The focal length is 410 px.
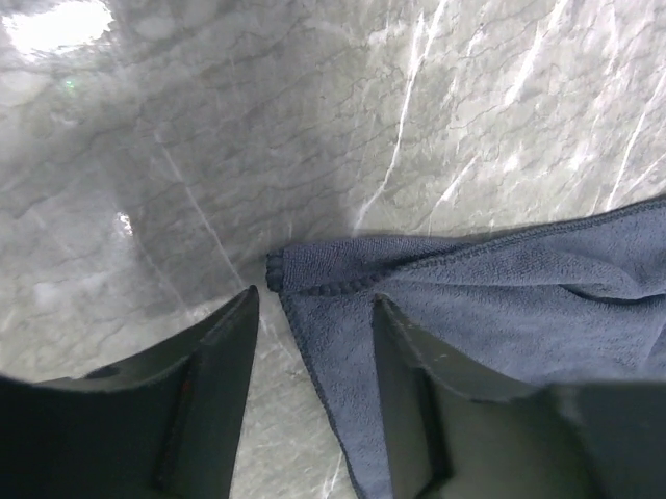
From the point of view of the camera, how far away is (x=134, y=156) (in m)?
0.122

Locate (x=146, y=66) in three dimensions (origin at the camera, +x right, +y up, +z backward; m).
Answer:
(-0.052, 0.052, -0.112)

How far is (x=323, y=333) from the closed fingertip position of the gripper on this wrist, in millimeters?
31

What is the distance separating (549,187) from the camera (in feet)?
0.608

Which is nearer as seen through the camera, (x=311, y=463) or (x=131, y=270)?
(x=131, y=270)

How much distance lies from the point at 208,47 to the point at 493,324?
18.1 cm

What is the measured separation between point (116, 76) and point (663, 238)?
274 mm

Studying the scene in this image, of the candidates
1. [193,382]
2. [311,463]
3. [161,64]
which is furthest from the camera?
[311,463]

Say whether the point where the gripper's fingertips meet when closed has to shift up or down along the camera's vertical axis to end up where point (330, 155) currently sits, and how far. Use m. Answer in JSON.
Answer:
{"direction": "up", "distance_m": 0.052}

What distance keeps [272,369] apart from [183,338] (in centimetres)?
9.0

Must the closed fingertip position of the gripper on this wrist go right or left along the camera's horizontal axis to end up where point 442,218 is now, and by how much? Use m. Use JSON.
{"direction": "right", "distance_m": 0.053}

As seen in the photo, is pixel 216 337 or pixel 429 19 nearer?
pixel 216 337

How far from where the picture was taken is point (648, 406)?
32 mm

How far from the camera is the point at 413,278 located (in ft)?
0.552

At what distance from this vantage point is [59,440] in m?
0.047

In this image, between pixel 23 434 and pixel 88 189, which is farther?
pixel 88 189

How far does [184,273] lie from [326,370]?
0.261 ft

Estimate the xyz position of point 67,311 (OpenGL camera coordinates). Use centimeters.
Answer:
(-9.1, -2.0, -13.8)

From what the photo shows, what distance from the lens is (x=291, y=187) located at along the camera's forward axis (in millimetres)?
144

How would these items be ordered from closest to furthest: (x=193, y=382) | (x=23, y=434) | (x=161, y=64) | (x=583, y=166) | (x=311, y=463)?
(x=23, y=434)
(x=193, y=382)
(x=161, y=64)
(x=583, y=166)
(x=311, y=463)

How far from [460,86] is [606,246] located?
0.132 meters

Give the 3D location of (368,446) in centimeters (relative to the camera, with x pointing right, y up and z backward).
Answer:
(2.1, -10.9, -22.8)

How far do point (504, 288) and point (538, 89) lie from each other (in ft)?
0.287

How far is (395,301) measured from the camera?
0.180m

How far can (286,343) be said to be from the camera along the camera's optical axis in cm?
17.7

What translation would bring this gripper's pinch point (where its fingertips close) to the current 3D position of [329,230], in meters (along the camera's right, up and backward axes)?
(0.005, 0.026, -0.008)

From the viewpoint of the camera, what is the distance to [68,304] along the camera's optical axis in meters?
0.137
